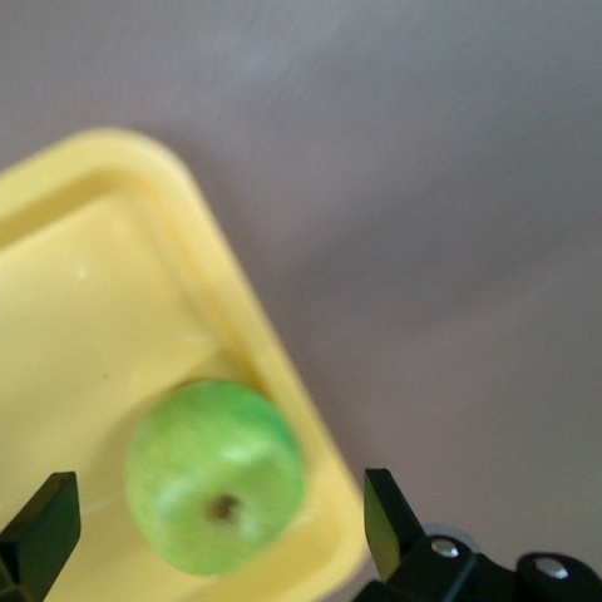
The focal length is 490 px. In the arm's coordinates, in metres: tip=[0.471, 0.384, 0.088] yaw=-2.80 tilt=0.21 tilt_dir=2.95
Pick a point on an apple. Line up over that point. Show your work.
Apple: at (216, 482)
Going straight down, the gripper lands at: (209, 422)
Offset right in the image ~ 0.000 m
Offset up in the image ~ -0.018 m
Image right, in the arm's axes = (cos(yaw), sin(yaw)) = (cos(-2.80), sin(-2.80)) = (-0.942, -0.335)
Image up, in the arm's axes = (-sin(yaw), cos(yaw)) = (0.335, -0.942)
Move = offset right * image right + offset up * image up = 0.000 * (-0.942, -0.335) + (-0.018) * (0.335, -0.942) = (-0.006, 0.017) m
Target = tip + move = (0.471, 0.384) + (-0.006, 0.017) = (0.465, 0.401) m
Distance to move = sqrt((-0.006)**2 + 0.017**2) = 0.018 m
Lined up to begin with (within 0.02 m)? 0.018 < 0.02, so yes
